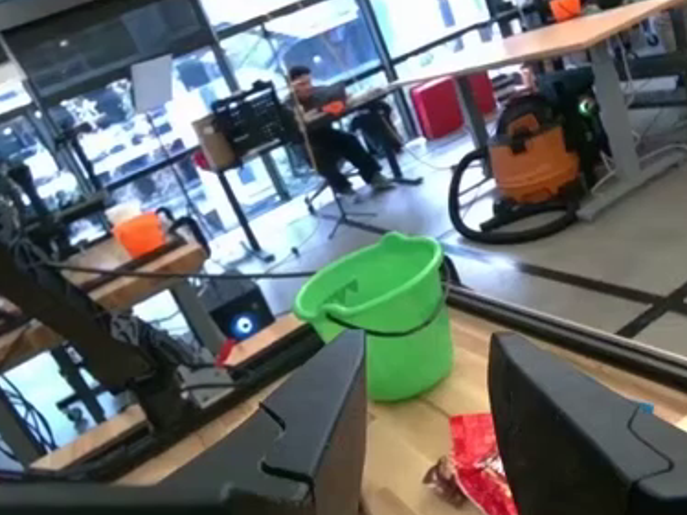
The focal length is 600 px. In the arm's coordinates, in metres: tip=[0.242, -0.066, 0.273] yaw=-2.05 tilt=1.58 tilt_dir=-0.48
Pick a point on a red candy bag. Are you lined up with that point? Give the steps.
Red candy bag: pixel (482, 477)
Where the gripper would land, going straight down: below the picture
Error right in the picture ~ -0.031 m
Error up in the picture ~ 0.274 m
Picture right, in the arm's axes = (cos(yaw), sin(yaw)) = (cos(-2.05), sin(-2.05)) = (-0.461, -0.887)
Picture up, in the arm's axes = (-sin(yaw), cos(yaw)) = (0.887, -0.461)
Move = error right * picture right + error up * picture up = -0.031 * (-0.461, -0.887) + 0.274 * (0.887, -0.461) = (0.257, -0.099) m
New position = tip + move = (0.242, -0.066) + (0.257, -0.099) = (0.499, -0.165) m
Distance to move = sqrt(0.257**2 + (-0.099)**2) = 0.275 m
Lined up (within 0.02 m)? 0.275 >= 0.02, so no
